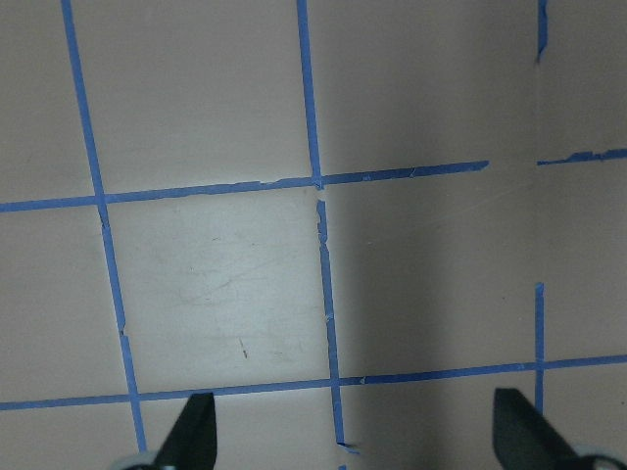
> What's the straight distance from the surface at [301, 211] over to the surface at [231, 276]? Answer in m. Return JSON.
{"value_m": 0.11}
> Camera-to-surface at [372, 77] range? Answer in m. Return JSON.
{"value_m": 0.47}
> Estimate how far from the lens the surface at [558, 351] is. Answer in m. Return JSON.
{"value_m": 0.54}
